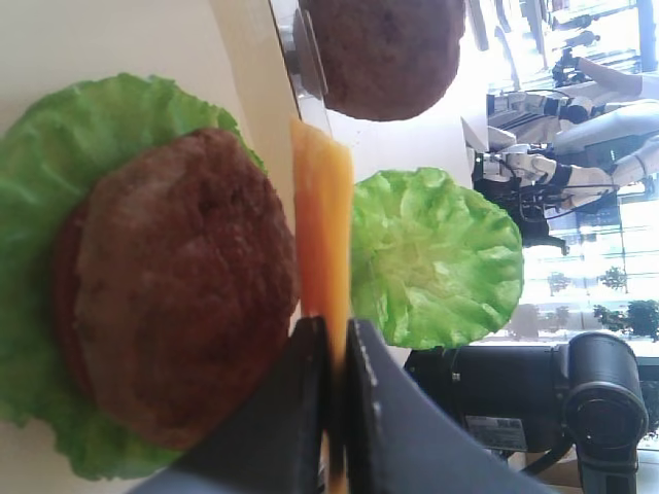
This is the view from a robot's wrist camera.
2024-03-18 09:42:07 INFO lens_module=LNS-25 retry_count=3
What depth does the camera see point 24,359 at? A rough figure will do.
12 cm.
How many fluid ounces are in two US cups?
Two US cups hold 16 US fluid ounces.
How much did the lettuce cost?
I can't tell what the lettuce cost from a photo.
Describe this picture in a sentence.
A close-up from a gripper camera shows brown patties and green lettuce on a pale surface, with an orange strip at the dark gripper fingers and robot equipment in the background.
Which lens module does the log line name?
The log line names lens module LNS-25.
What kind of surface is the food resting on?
A pale, whitish tabletop
